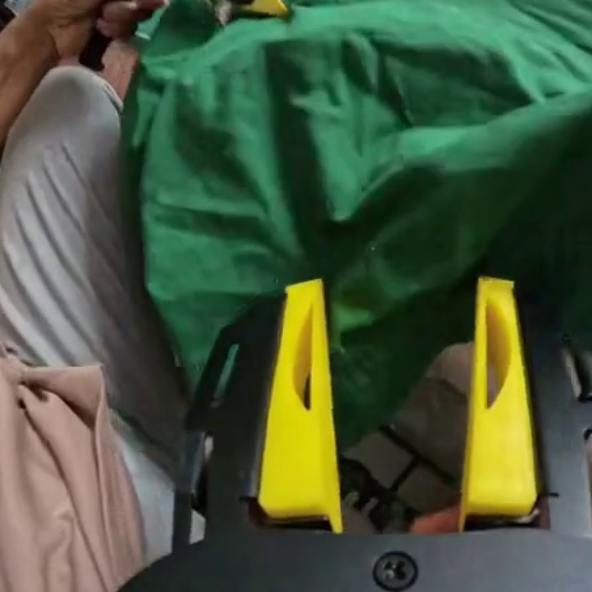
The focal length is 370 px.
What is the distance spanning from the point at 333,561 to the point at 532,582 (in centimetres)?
3.0

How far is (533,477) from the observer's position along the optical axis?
0.177 ft

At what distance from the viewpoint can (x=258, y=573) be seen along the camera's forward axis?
0.159 ft

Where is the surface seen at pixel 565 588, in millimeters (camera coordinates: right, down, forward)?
(34, 43, 32)

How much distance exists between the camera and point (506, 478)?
0.055 meters

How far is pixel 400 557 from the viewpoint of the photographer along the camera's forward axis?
46mm

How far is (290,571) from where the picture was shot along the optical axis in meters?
0.048

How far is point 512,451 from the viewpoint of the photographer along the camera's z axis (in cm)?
5.9

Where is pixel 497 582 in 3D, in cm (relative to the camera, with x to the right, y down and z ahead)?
(2.5, 4.1, 3.7)

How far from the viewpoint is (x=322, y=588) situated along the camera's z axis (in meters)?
0.044

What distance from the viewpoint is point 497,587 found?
0.120 feet

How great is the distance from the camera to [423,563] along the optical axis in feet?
0.141

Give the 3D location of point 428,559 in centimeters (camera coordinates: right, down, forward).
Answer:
(1.7, 3.9, 4.3)
